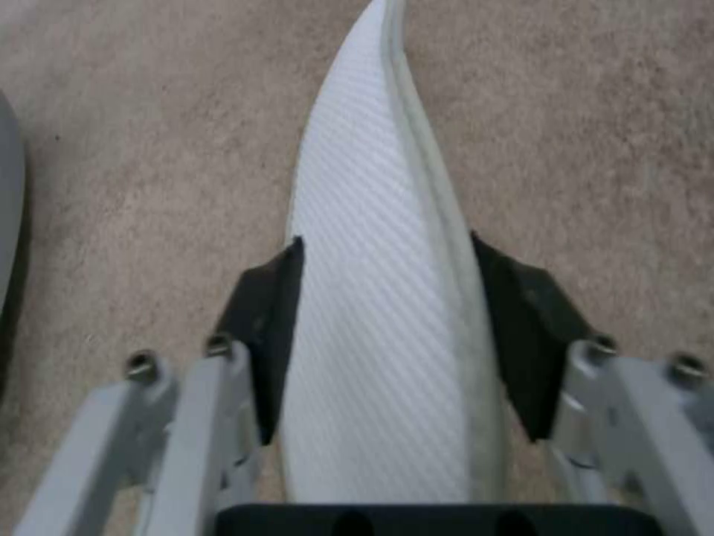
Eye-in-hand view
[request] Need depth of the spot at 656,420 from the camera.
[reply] 0.063 m
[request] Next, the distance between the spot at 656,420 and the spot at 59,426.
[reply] 0.277 m
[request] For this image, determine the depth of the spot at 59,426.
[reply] 0.212 m
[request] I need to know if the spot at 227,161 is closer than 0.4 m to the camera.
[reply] yep
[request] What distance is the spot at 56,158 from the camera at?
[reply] 0.338 m
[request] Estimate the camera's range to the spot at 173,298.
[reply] 0.228 m
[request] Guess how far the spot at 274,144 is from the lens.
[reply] 0.261 m
